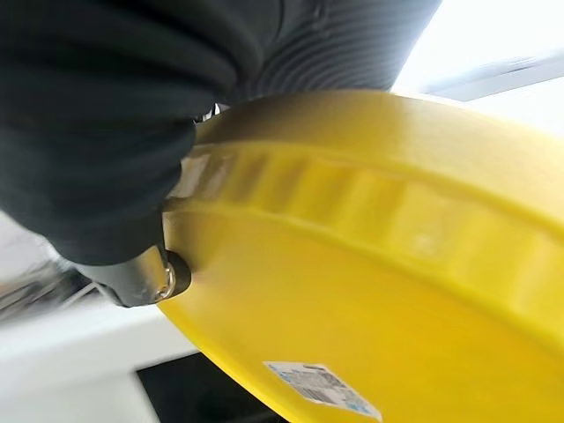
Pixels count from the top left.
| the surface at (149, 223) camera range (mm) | 78 |
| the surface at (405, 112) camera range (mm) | 66 |
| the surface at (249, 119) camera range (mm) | 79 |
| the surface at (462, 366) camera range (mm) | 113 |
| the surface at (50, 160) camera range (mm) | 52 |
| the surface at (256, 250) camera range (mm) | 122 |
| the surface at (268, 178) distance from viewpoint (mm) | 65 |
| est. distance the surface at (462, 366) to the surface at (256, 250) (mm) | 96 |
